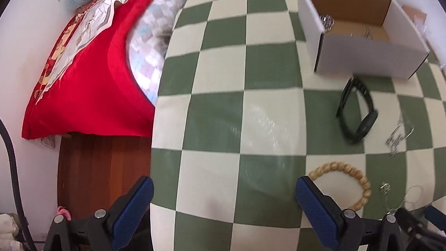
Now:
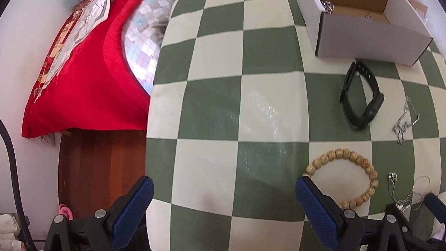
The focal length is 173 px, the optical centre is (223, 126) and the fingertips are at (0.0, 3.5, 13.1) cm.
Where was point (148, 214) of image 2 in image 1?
[153, 220]
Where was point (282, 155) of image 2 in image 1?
[281, 167]
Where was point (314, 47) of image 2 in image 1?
[313, 65]
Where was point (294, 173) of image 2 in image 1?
[291, 184]
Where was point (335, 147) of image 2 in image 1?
[330, 160]
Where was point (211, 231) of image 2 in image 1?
[214, 237]
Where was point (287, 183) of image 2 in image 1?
[285, 192]
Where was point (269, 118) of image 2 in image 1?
[269, 132]
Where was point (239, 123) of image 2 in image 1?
[241, 137]
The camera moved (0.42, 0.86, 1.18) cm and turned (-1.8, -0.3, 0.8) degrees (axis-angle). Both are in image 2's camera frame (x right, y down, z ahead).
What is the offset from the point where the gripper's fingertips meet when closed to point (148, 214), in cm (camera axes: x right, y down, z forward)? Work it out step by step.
Match in image 1: (153, 220)
Lens distortion: too large to triangulate
Depth by eye: about 18.4 cm
Right of the camera: about -9.5 cm
Down from the camera: about 11.2 cm
From the fingertips = (right, down, depth) - fingertips = (-9.5, 11.2, 18.4) - (0.0, 3.5, 13.1) = (-9.5, 7.7, 5.3) cm
Would closing now pinch that exact spot? no
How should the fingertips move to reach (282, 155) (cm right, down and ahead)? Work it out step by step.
Match in image 1: (281, 167)
Lens distortion: small
Without the rotation = (281, 167) rotated by (1.8, 0.3, -0.8) degrees = (282, 161)
Disparity in y = 161 - 155 = 6 px, too small to triangulate
Depth by eye: about 15.7 cm
Right of the camera: about 5.7 cm
Down from the camera: about 2.7 cm
From the fingertips = (right, down, depth) - fingertips = (5.7, 2.7, 15.7) - (0.0, 3.5, 13.1) = (5.7, -0.8, 2.6) cm
Would closing now pinch that exact spot? no
